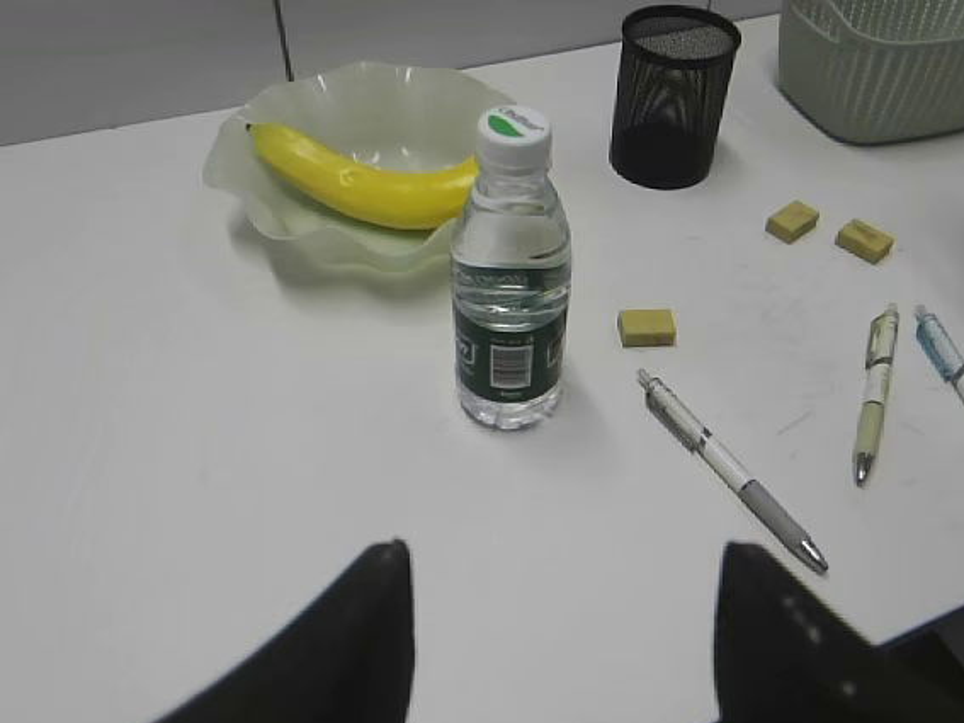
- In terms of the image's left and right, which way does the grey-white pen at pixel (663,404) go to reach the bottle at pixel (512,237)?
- left
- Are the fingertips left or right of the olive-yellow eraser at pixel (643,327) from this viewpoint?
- left
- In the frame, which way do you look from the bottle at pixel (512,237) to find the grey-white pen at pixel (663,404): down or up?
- down
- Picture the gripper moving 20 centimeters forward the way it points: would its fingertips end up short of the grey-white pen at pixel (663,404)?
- yes
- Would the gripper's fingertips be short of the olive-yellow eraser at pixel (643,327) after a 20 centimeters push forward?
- yes
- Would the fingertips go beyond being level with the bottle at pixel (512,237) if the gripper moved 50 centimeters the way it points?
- yes
